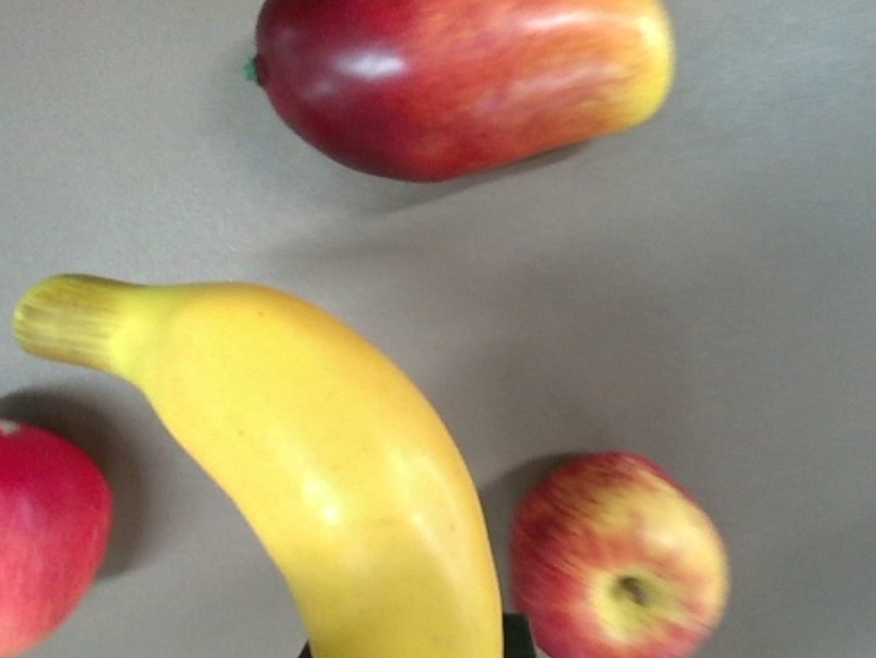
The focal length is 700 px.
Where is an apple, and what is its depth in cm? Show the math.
Position in the image: (617, 558)
Opposite edges: (531, 489), (694, 652)
Apparent span = sqrt((694 - 531)**2 + (652 - 489)**2) = 231 px
Real span ~ 7.5 cm
Distance = focal length * real span / apparent span = 700 * 7.5 / 231 = 22.7 cm
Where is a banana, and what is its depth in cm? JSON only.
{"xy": [328, 449], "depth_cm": 10.7}
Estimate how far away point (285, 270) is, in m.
0.248
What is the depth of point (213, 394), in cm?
10.9
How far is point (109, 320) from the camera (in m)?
0.120
